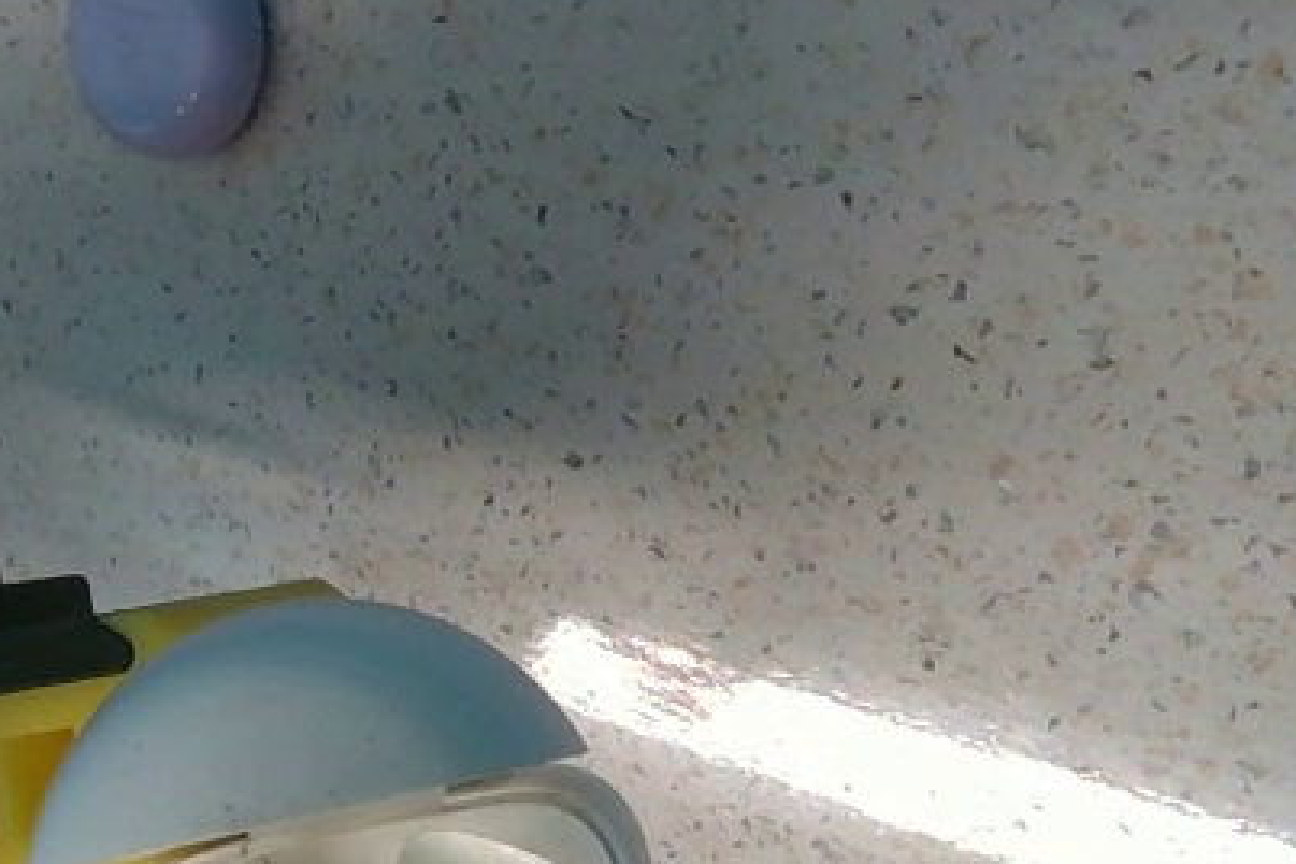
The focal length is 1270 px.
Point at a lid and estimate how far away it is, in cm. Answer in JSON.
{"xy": [304, 707], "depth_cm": 9.5}
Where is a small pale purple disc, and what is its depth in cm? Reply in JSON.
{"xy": [162, 27], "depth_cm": 25.9}
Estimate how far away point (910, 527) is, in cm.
21.7
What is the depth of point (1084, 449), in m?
0.199
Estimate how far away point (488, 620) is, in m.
0.271
